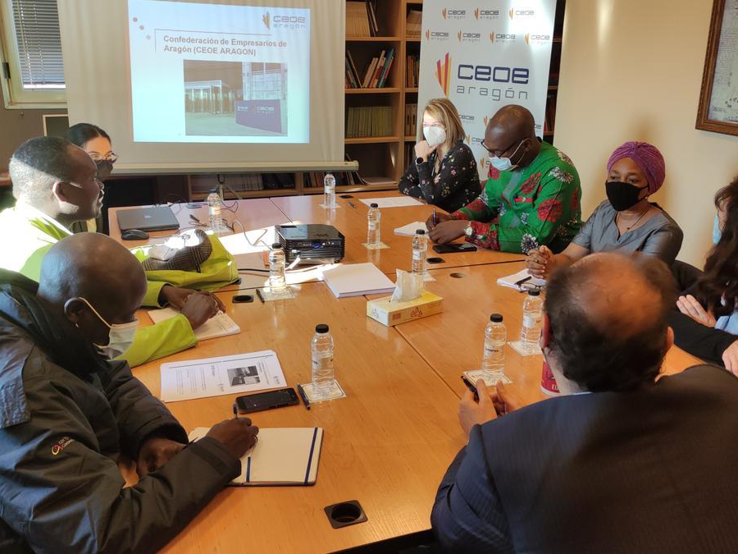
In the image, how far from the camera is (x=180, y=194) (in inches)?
207

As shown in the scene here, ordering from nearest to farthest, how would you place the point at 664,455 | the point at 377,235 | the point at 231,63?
the point at 664,455 < the point at 377,235 < the point at 231,63

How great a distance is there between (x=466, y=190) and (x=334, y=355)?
2.36 meters

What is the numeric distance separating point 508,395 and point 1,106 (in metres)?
4.90

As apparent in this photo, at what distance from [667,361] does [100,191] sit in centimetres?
209

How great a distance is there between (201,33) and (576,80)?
8.90ft

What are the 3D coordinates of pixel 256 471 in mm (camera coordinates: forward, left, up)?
(1460, 251, -435)

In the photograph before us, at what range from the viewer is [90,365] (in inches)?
54.8

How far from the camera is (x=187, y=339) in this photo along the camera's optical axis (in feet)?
6.85

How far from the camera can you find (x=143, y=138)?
4875 millimetres

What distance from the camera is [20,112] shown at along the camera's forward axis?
505cm

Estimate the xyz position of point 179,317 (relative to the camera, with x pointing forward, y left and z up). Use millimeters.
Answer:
(2108, 606, -129)

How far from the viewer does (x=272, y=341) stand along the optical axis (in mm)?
2144

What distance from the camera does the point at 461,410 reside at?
1.56 m

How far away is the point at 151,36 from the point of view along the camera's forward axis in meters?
4.71

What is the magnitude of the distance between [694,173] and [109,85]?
12.9ft

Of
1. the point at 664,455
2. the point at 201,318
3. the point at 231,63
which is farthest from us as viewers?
the point at 231,63

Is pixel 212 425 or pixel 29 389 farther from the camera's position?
pixel 212 425

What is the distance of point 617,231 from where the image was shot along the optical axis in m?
2.81

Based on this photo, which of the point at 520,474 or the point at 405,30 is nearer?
the point at 520,474

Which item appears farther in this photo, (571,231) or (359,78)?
(359,78)

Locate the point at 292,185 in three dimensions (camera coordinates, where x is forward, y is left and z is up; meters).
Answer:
(5.76, 0.67, 0.80)

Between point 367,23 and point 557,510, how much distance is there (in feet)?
17.2
